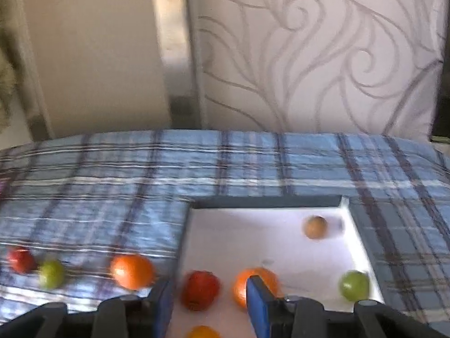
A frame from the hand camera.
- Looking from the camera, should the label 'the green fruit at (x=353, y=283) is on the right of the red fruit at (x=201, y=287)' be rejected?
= no
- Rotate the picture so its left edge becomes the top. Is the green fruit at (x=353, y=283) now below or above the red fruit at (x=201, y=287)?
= below
